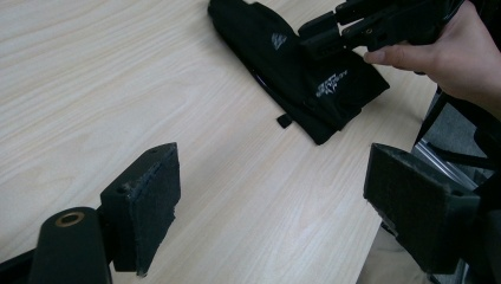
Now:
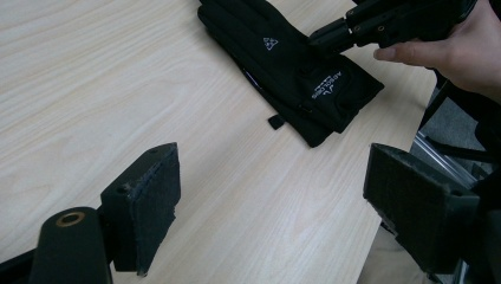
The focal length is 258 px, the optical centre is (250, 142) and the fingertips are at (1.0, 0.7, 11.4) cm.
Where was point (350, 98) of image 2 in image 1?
[351, 98]
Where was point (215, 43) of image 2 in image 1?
[225, 46]
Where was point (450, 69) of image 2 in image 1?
[438, 73]
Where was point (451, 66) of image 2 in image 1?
[439, 71]
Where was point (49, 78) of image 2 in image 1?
[70, 78]
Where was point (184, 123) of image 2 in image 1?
[196, 122]
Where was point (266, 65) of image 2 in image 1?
[274, 64]
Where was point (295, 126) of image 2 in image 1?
[302, 124]
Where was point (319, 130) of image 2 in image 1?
[325, 129]
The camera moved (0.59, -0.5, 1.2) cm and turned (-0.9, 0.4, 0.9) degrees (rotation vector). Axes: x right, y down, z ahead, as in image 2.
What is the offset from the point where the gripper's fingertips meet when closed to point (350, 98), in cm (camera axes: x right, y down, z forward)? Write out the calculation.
Match in image 1: (351, 98)
Lens distortion: small
With the camera's turn undone = (351, 98) rotated by (0.9, -0.4, -0.9) degrees = (348, 92)
Parallax in y = 92 - 98 = -6 px, too small to triangulate
Estimated depth: about 28.4 cm
Right of the camera = (x - centre x) * depth / focal length = (350 - 250) * 28.4 / 258 = 11.0 cm
Down from the camera = (y - centre y) * depth / focal length = (98 - 142) * 28.4 / 258 = -4.8 cm
Offset = (right, down, depth) - fingertips = (11.0, -4.8, 28.4) - (1.0, 0.7, 11.4) = (10.0, -5.5, 17.0) cm
Between the fingers? no
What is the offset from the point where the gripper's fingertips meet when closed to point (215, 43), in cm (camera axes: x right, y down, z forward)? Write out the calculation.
Match in image 1: (225, 46)
Lens distortion: small
With the camera's turn undone = (225, 46) rotated by (0.9, -0.4, -0.9) degrees = (221, 42)
Parallax in x = 221 - 215 = 6 px, too small to triangulate
Estimated depth: about 28.0 cm
Right of the camera = (x - centre x) * depth / focal length = (215 - 250) * 28.0 / 258 = -3.8 cm
Down from the camera = (y - centre y) * depth / focal length = (43 - 142) * 28.0 / 258 = -10.7 cm
Offset = (right, down, depth) - fingertips = (-3.8, -10.7, 28.0) - (1.0, 0.7, 11.4) = (-4.8, -11.4, 16.6) cm
Between the fingers? no
